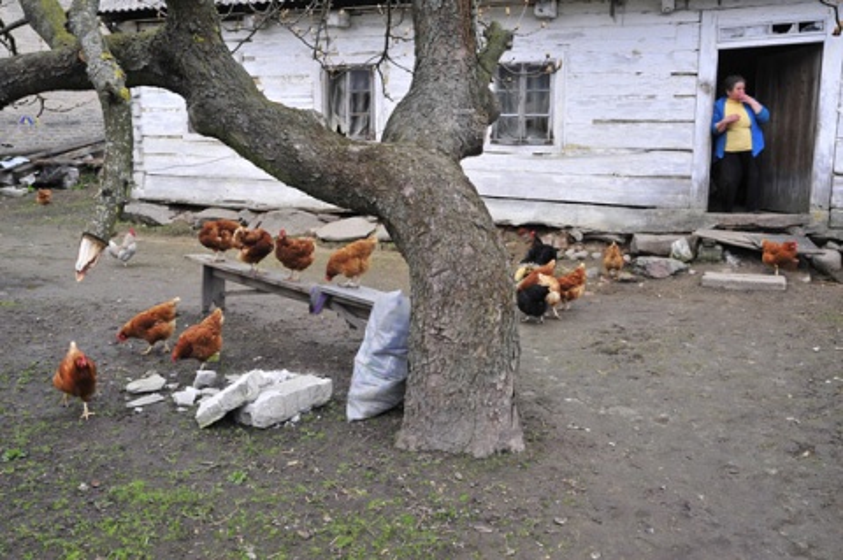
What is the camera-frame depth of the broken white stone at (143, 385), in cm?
563.7
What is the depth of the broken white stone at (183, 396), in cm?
536.7
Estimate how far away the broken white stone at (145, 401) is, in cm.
541.0
